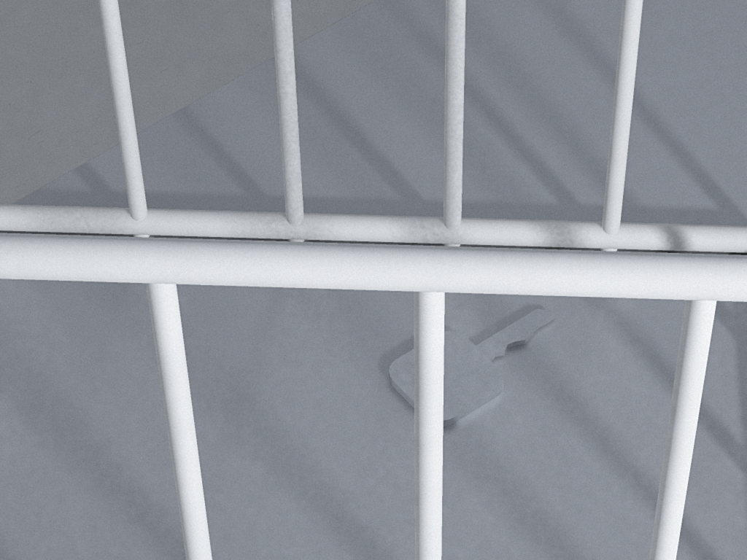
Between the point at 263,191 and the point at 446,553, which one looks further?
the point at 263,191

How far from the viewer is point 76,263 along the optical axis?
37.0 centimetres

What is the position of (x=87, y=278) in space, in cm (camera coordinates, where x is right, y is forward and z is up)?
(-5.0, 37.2, 0.0)

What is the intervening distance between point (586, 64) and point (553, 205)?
2.56 inches

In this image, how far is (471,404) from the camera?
1.983 ft

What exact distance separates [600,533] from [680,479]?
172 mm

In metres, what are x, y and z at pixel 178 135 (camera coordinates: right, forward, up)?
(-0.062, 0.682, 0.046)

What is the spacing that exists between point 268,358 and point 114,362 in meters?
0.045

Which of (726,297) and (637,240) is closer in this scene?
(726,297)

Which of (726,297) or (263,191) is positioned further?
(263,191)

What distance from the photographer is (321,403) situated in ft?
1.998

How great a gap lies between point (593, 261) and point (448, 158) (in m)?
0.255

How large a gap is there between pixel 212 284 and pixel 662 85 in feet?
1.149

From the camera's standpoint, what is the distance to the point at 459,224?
0.641 meters

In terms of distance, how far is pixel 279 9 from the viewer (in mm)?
579

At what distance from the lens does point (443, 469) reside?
1.945ft

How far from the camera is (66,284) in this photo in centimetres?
64.1

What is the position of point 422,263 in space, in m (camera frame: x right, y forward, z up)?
(0.008, 0.367, 0.003)

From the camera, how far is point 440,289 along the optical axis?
369mm

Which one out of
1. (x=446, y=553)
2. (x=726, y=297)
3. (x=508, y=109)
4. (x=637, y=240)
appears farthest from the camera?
(x=508, y=109)

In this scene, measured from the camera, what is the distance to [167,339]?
38.5 centimetres

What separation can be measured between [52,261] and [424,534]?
102 millimetres

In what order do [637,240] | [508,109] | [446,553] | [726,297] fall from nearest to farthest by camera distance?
[726,297] < [446,553] < [637,240] < [508,109]
